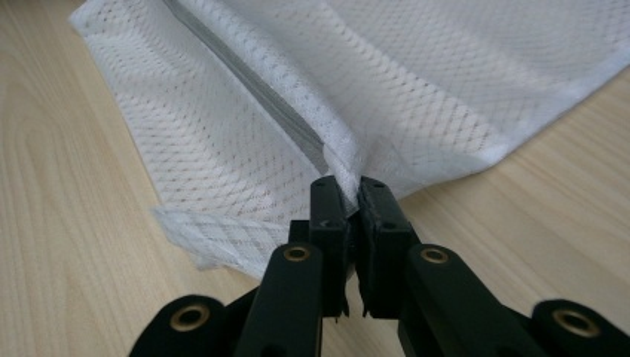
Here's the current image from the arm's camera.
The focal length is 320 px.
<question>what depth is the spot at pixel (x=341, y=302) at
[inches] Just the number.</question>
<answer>2.9</answer>
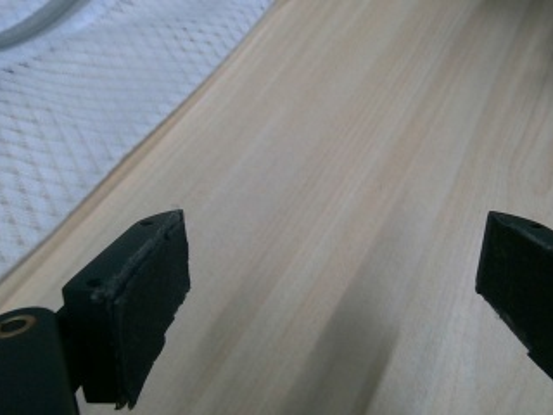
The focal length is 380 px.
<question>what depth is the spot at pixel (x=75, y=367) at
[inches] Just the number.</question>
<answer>2.6</answer>
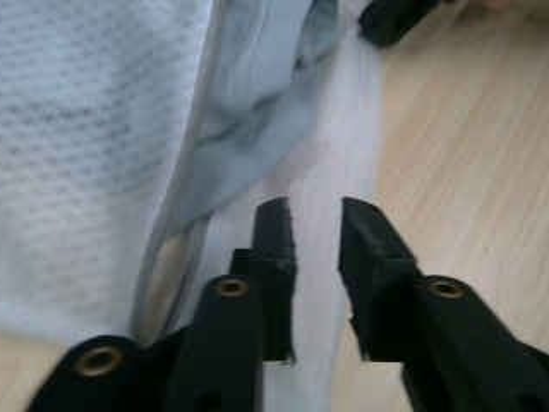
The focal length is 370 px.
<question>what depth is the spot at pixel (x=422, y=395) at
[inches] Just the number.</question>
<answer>2.6</answer>
